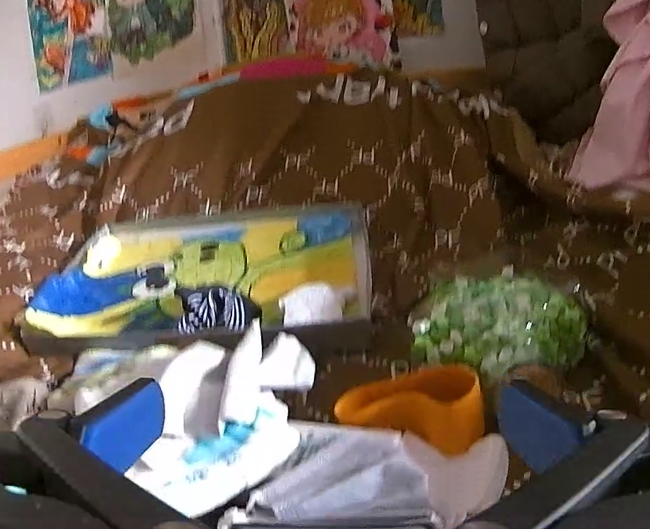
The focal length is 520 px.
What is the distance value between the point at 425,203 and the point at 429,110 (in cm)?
19.4

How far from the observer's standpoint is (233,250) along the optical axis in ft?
2.155

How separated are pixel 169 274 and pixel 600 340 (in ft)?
1.583

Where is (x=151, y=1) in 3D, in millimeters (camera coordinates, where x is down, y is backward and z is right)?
(-675, -1174, -450)

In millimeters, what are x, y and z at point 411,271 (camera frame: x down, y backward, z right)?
(8, -567, 95)

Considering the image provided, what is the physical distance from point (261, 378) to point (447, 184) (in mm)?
419

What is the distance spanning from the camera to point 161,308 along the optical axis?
55.9 cm

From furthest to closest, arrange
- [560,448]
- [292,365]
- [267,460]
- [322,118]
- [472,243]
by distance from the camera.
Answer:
1. [322,118]
2. [472,243]
3. [292,365]
4. [267,460]
5. [560,448]

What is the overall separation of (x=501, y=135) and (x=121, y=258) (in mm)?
578

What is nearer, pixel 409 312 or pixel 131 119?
pixel 409 312

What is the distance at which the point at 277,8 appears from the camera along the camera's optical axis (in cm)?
116.3

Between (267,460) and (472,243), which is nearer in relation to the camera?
(267,460)

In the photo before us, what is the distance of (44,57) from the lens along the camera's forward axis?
124.2 cm

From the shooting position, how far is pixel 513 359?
334mm

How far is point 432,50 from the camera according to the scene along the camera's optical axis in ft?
3.849

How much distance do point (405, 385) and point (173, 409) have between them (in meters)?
0.153

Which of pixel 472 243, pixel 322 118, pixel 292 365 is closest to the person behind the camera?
pixel 292 365

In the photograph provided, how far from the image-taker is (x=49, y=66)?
4.105ft

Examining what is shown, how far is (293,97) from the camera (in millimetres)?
822

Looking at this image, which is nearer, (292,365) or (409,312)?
(292,365)

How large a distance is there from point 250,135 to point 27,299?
1.374ft

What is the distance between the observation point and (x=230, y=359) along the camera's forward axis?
0.326 meters

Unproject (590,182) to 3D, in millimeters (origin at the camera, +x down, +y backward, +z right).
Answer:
(-94, -546, 307)
